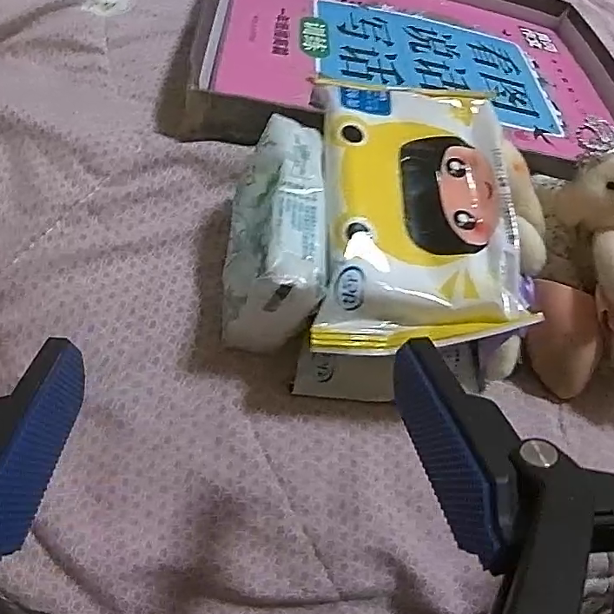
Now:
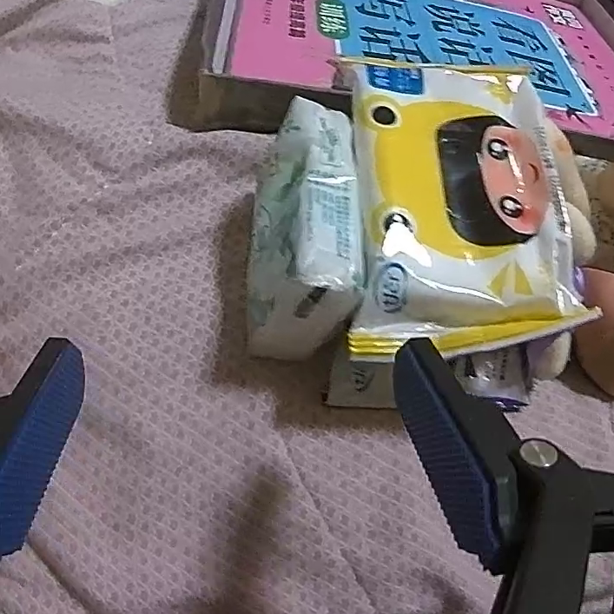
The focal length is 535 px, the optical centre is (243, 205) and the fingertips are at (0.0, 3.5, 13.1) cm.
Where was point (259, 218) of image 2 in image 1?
[236, 223]
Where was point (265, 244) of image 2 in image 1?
[240, 246]
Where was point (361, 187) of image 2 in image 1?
[327, 198]
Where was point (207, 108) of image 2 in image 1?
[192, 120]
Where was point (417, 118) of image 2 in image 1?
[382, 137]
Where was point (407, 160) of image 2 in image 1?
[371, 175]
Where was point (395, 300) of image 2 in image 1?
[353, 299]
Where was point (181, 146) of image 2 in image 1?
[168, 154]
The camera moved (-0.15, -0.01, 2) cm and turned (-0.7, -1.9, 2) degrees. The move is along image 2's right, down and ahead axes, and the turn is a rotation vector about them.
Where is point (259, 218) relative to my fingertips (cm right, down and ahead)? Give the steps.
Same point in image 1: (236, 223)
Lens distortion: small
Corrected for the turn = (236, 223) rotated by (0.7, 1.9, -2) degrees = (254, 216)
Disparity in x = 254 - 259 = -5 px, too small to triangulate
Depth ~ 18.4 cm
Right of the camera = (x - centre x) * depth / focal length = (259 - 243) * 18.4 / 535 = 0.6 cm
Down from the camera = (y - centre y) * depth / focal length = (218 - 205) * 18.4 / 535 = 0.4 cm
Offset = (right, down, depth) - fingertips = (0.6, 0.4, 18.4) - (0.0, 3.5, 13.1) = (0.6, -3.1, 5.3) cm
Is that point where the fingertips would close? no
